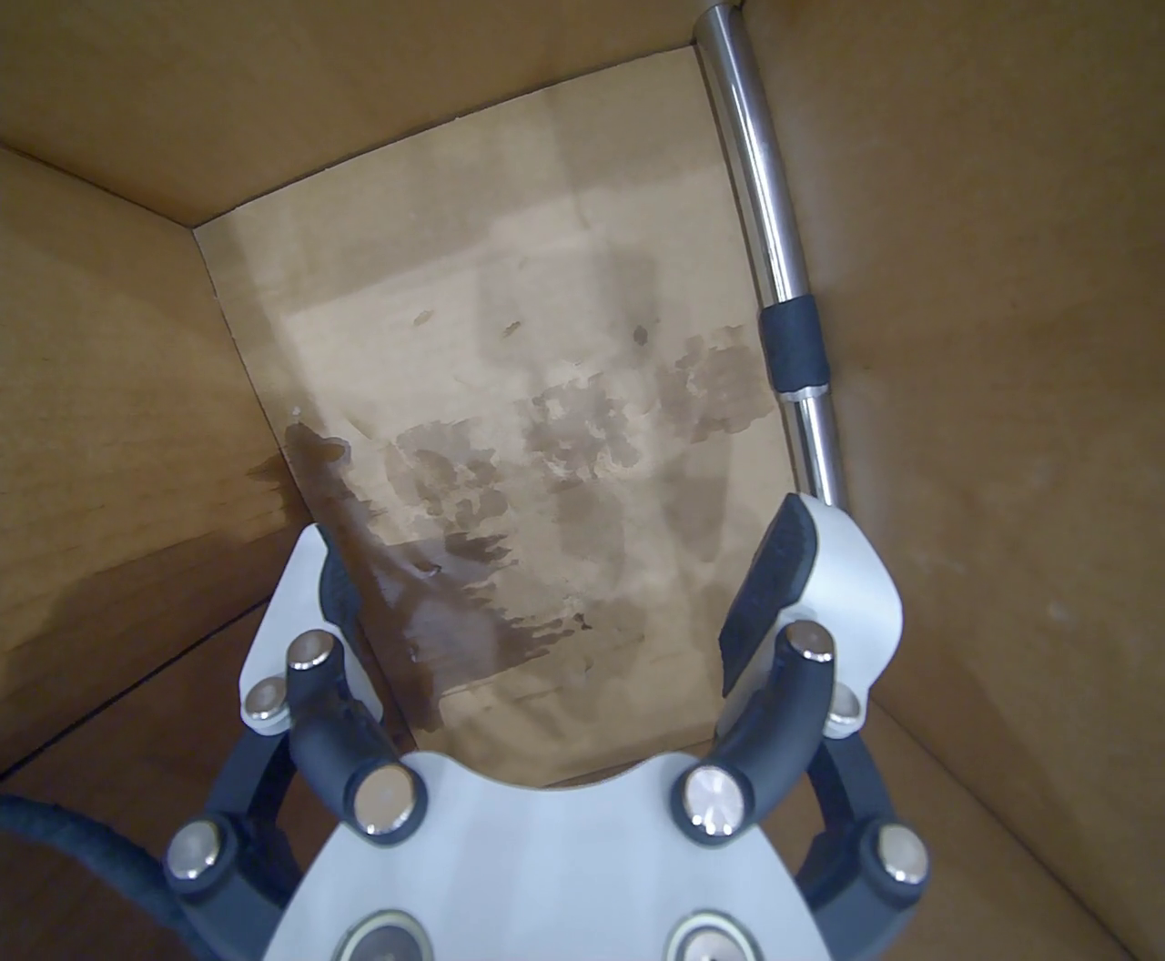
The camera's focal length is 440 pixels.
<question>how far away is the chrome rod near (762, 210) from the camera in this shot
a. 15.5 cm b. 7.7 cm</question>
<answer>a.</answer>
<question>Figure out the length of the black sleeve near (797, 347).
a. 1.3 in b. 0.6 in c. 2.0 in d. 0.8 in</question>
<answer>a.</answer>
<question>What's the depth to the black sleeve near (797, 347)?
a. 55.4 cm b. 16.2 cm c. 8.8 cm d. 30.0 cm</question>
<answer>b.</answer>
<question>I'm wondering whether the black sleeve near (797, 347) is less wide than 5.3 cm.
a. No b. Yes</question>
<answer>b.</answer>
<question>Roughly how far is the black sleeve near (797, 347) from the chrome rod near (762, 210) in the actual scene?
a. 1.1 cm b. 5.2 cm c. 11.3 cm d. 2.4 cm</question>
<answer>b.</answer>
